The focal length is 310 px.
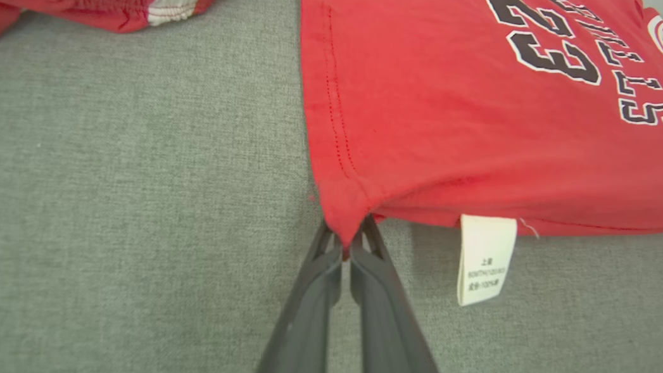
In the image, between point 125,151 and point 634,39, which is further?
point 634,39

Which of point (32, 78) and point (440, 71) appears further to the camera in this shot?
point (440, 71)

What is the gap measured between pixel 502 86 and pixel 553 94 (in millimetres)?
38

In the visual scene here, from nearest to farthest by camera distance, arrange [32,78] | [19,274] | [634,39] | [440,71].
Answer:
[19,274]
[32,78]
[440,71]
[634,39]

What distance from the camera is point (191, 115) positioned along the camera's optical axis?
0.426ft

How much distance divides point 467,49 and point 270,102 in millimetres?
126

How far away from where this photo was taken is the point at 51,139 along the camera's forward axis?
0.12m

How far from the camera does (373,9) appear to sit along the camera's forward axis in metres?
0.18

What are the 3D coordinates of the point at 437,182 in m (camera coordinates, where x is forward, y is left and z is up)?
(0.120, -0.041, 0.002)

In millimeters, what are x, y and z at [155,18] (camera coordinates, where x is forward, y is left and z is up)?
(133, 78, 74)

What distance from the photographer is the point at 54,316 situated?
10.0 cm

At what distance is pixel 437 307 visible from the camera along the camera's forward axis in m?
0.13

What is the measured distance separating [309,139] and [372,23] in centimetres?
8.8

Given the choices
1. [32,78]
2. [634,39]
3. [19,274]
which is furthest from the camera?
[634,39]

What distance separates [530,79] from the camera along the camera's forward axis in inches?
7.22

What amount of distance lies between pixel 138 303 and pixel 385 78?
0.478ft

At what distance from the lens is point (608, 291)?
15.2 cm

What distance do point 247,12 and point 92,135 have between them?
9.4 cm

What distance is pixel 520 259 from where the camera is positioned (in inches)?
5.65

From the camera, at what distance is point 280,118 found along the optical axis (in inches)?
5.43

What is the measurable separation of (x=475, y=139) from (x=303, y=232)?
0.324ft

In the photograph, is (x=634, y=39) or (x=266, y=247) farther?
(x=634, y=39)

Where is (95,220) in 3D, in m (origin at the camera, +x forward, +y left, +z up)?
(0.110, 0.085, -0.012)
